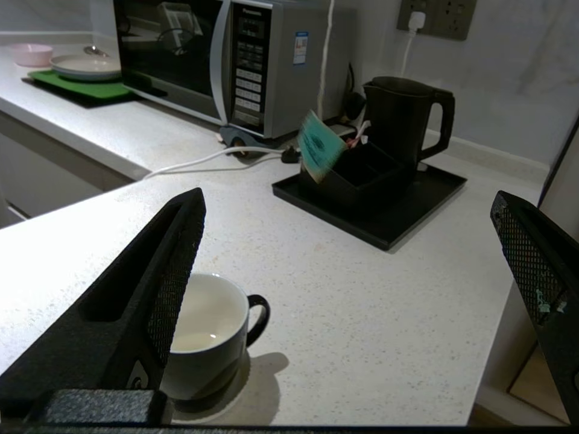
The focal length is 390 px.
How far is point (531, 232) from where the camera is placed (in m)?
0.105

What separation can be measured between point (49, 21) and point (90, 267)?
143.4 cm

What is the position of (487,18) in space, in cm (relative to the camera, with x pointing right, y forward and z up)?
(43.5, 83.9, 43.7)

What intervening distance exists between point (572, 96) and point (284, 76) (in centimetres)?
61.3

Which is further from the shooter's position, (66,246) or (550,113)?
(550,113)

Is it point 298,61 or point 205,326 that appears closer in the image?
point 205,326

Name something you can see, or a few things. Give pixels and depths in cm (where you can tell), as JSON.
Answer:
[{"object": "black tray", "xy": [413, 210], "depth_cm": 69.2}, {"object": "matte black kettle", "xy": [407, 120], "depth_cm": 72.6}, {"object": "microwave", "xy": [220, 60], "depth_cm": 81.0}, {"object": "black box", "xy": [353, 175]}]

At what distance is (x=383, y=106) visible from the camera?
725 mm

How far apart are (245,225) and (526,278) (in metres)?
0.525

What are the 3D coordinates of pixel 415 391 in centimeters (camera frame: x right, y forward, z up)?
(12.9, 38.9, -17.7)

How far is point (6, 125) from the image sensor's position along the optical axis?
3.608 ft

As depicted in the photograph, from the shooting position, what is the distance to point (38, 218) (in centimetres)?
57.8

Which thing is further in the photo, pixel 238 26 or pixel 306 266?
pixel 238 26

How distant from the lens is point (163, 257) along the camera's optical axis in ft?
0.330

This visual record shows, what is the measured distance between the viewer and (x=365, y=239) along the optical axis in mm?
605

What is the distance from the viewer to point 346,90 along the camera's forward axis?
3.478ft

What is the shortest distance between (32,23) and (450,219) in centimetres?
160.3

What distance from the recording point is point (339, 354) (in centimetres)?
42.2
